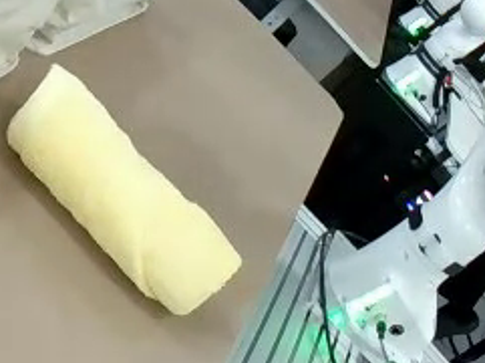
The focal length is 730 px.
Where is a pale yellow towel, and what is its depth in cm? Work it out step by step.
Pixel: (65, 138)
Edge pixels: (32, 97), (212, 293)
Size in pixels = √((212 − 32)² + (293 − 97)²) = 266 px
Real size ≈ 20.6 cm
Distance = focal length × real size / size in pixels = 730 × 20.6 / 266 = 56.5 cm
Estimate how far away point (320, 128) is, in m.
1.08
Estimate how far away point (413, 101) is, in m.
2.05
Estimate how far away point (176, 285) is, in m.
0.56
